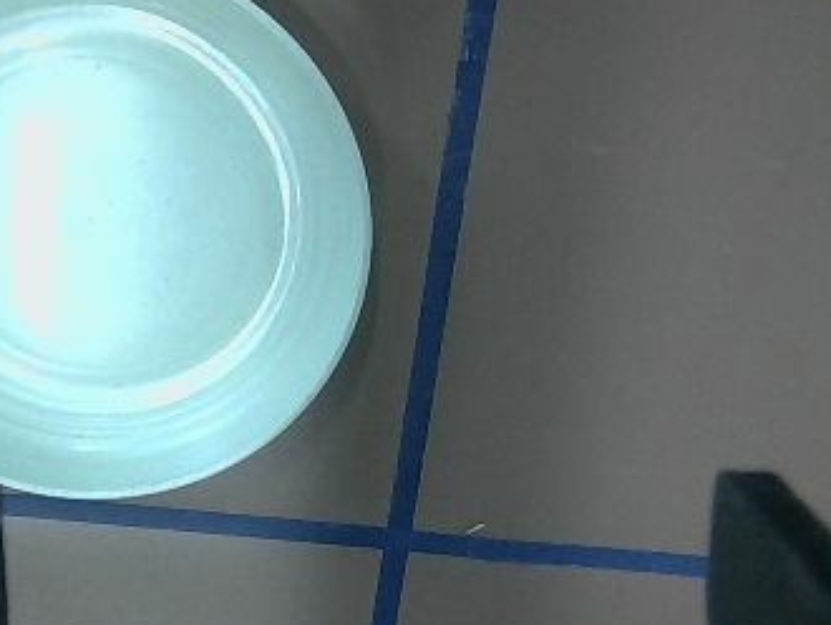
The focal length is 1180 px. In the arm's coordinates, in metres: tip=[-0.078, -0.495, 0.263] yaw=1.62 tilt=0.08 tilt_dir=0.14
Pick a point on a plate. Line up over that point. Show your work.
Plate: pixel (84, 215)
Where the gripper would land: (314, 123)
Offset right in the image ≈ -0.082 m
Offset up in the image ≈ -0.035 m
Image right, in the arm's axes = (cos(yaw), sin(yaw)) = (cos(1.62), sin(1.62)) = (-0.049, 0.999)
Image up, in the arm's axes = (-sin(yaw), cos(yaw)) = (-0.999, -0.049)
Move = offset right × image right + offset up × image up = -0.082 × (-0.049, 0.999) + (-0.035) × (-0.999, -0.049) = (0.039, -0.080) m
Goal = tip + move = (-0.078, -0.495) + (0.039, -0.080) = (-0.039, -0.575) m
Length of the move = √(0.039² + (-0.080)²) = 0.089 m
Lined up before the move (within 0.02 m)? 0.089 ≥ 0.02, so no
